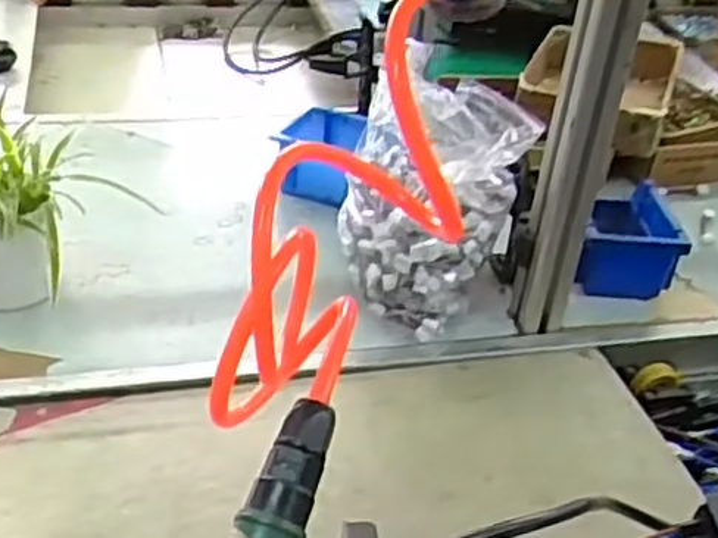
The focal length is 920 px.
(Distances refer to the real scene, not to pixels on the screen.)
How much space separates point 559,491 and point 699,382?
0.262 metres

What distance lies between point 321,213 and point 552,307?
287mm

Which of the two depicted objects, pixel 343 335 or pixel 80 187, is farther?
pixel 80 187

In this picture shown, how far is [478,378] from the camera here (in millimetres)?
809

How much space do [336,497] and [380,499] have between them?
0.034 m

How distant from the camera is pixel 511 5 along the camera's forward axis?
4.611 feet

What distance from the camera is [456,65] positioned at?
1.500 metres

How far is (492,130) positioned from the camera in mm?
822

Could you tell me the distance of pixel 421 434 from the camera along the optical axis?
29.98 inches

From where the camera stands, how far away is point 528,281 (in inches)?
33.41

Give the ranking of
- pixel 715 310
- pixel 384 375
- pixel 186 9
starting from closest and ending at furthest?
pixel 384 375 → pixel 715 310 → pixel 186 9

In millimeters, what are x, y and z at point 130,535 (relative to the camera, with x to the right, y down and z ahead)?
(-158, 184, 633)

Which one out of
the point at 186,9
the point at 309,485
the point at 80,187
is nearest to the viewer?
the point at 309,485

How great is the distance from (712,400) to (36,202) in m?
0.652

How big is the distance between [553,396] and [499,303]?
0.146 meters

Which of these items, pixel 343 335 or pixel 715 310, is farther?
pixel 715 310

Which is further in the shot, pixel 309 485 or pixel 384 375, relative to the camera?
pixel 384 375

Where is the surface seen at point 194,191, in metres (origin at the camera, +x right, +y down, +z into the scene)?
(-0.190, -0.089, 1.062)

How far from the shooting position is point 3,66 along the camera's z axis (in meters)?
1.285

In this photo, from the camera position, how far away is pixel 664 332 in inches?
35.57

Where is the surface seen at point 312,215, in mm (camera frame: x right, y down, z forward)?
(-51, -59, 1017)

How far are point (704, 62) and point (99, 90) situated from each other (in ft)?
3.496

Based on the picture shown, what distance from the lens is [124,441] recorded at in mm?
707
